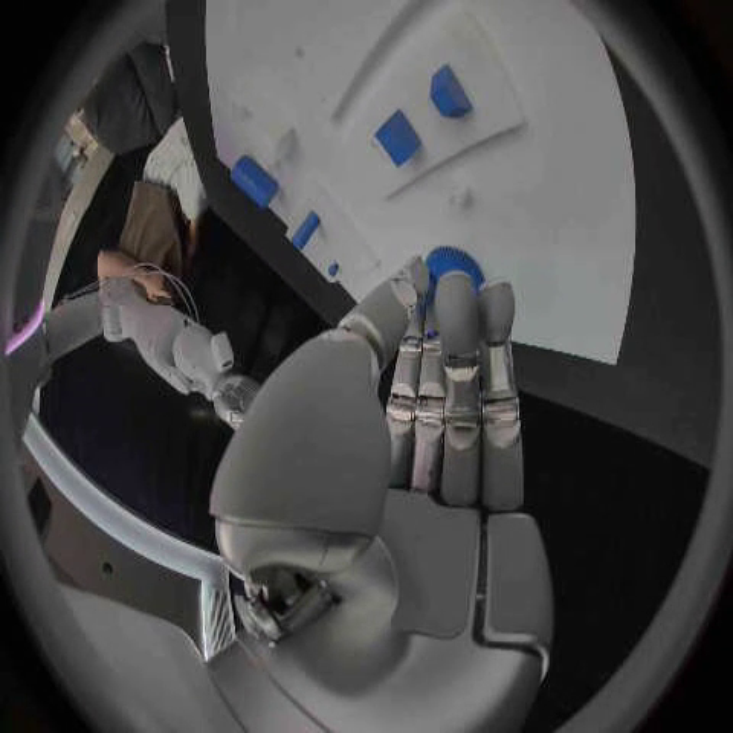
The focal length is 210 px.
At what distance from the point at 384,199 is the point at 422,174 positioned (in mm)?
50

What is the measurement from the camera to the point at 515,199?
89 millimetres

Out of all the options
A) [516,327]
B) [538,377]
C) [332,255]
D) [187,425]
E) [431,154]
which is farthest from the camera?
[187,425]

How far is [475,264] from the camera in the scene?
14.8 centimetres

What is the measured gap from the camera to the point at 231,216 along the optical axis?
1.472 feet

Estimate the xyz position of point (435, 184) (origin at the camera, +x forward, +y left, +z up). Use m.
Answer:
(0.117, -0.045, 0.101)

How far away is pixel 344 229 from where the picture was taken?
216 mm

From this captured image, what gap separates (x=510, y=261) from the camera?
0.125 m

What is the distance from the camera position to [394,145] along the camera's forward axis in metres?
0.088

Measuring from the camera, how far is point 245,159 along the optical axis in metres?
0.186

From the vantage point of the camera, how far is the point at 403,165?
4.44 inches

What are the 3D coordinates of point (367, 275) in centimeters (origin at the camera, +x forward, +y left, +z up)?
(28.3, 0.4, 10.5)

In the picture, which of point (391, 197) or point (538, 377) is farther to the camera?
point (538, 377)

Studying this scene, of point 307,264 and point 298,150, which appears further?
point 307,264

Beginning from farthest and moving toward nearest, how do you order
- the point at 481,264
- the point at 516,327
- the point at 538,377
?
the point at 538,377, the point at 516,327, the point at 481,264

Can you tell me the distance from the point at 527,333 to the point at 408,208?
0.479ft

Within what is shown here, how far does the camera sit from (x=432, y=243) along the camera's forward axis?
0.544 ft

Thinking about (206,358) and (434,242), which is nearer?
(434,242)

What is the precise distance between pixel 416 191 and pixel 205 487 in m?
1.805

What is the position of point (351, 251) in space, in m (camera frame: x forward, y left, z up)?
(0.244, 0.023, 0.117)

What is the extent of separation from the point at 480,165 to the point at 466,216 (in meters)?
0.035

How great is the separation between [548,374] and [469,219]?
0.626ft
